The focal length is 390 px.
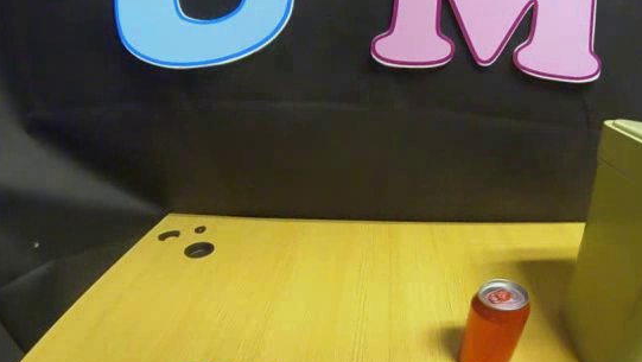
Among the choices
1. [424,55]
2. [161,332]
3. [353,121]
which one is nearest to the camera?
[161,332]

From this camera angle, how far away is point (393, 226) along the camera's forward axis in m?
0.668

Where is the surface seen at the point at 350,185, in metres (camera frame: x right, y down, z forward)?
(0.050, 0.009, 0.640)

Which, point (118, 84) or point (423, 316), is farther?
point (118, 84)

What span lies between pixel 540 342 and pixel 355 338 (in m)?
0.227

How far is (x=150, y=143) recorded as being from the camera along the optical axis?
64.1 centimetres

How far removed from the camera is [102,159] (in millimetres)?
665

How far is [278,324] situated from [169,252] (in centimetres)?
28.6

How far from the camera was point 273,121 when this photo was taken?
598 mm

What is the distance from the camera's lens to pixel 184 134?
2.060 ft

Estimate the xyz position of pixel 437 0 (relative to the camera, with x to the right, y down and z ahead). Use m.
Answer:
(0.155, -0.295, 0.467)

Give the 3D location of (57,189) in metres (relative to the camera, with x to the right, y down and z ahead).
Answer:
(-0.542, 0.006, 0.644)

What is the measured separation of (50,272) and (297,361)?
616 mm

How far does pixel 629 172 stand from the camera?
26.4 centimetres

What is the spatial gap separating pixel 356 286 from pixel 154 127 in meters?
0.457

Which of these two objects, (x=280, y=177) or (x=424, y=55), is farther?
(x=280, y=177)

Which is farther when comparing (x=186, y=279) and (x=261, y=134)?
(x=261, y=134)

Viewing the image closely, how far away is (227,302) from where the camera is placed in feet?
1.603

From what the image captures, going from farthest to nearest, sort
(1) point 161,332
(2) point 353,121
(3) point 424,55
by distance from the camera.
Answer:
1. (2) point 353,121
2. (3) point 424,55
3. (1) point 161,332

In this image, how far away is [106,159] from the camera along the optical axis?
664 mm

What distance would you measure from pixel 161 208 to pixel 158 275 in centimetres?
20.4

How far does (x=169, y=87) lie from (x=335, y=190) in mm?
348

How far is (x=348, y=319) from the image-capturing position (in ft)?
1.456
